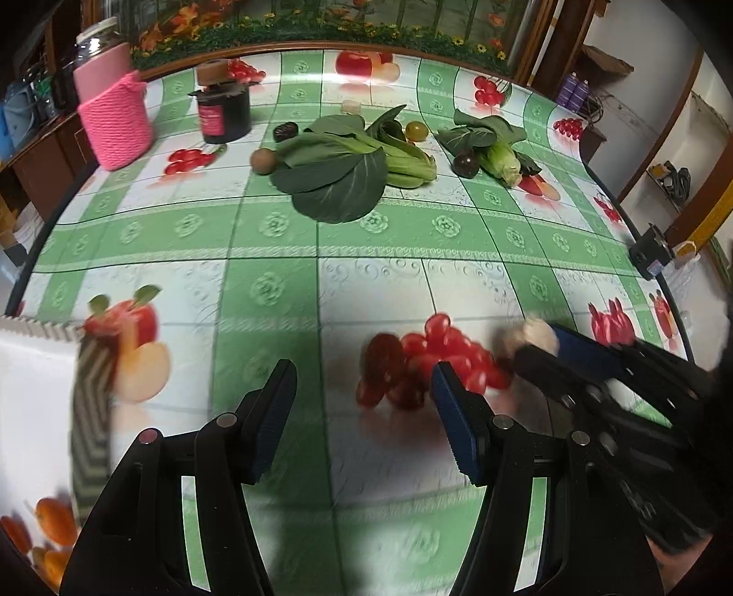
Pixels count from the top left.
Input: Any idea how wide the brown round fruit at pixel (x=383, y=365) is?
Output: 2.3 centimetres
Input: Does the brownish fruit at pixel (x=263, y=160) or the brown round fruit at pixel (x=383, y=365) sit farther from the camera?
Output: the brownish fruit
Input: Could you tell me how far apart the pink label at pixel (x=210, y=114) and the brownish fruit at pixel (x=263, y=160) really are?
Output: 10.1 centimetres
